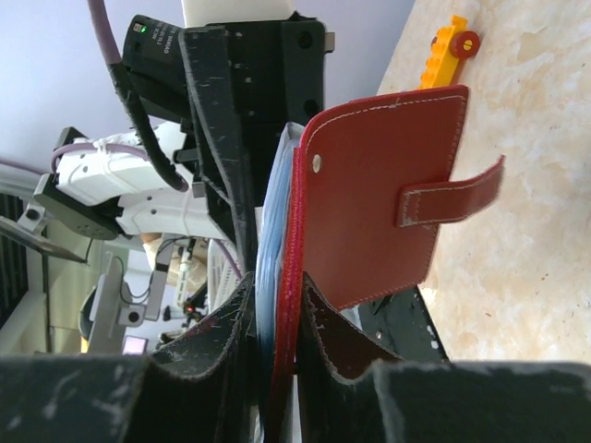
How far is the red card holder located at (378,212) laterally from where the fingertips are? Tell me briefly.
4.1 centimetres right or so.
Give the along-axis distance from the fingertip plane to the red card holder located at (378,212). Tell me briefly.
Around 3.2 centimetres forward.
